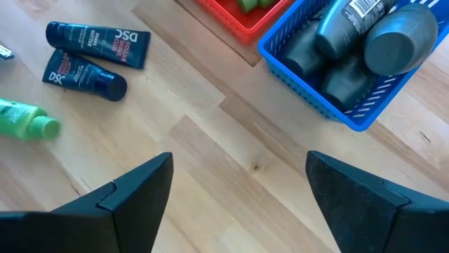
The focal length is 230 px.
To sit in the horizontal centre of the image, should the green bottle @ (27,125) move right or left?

right

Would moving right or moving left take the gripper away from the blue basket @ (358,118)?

left

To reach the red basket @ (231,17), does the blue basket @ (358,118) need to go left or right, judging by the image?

left

